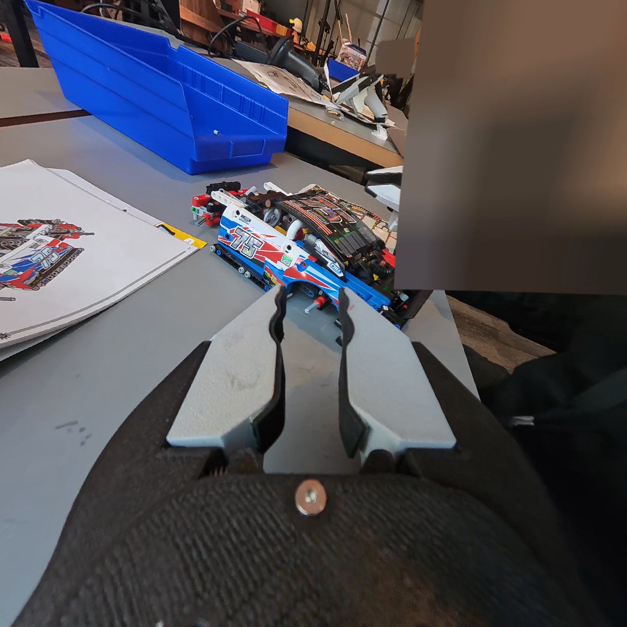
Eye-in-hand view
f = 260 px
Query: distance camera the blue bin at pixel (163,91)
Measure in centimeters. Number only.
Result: 30.8
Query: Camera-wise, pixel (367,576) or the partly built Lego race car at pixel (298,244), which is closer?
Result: pixel (367,576)
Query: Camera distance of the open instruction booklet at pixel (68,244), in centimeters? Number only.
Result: 21.5
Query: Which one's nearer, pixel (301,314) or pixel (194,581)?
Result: pixel (194,581)
